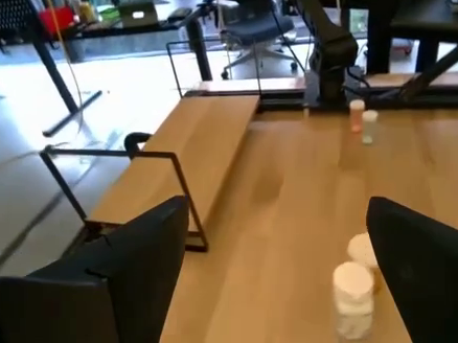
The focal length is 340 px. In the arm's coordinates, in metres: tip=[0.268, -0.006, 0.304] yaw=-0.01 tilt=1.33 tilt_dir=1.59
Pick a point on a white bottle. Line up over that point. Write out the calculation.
White bottle: pixel (351, 276)
Going straight down, the gripper lands: below the picture
Offset right in the picture: about 0.075 m
Offset up in the picture: about 0.138 m
Picture right, in the arm's axes = (cos(yaw), sin(yaw)) = (cos(-0.01), sin(-0.01)) = (1.000, -0.010)
Picture up, in the arm's axes = (-sin(yaw), cos(yaw)) = (0.010, 1.000)
Move = offset right * picture right + offset up * picture up = 0.075 * (1.000, -0.010) + 0.138 * (0.010, 1.000) = (0.076, 0.137) m
Target = tip + move = (0.268, -0.006) + (0.076, 0.137) = (0.344, 0.131) m
Length of the move = sqrt(0.076^2 + 0.137^2) = 0.157 m
Lined up to begin with (within 0.02 m)? 0.157 >= 0.02, so no
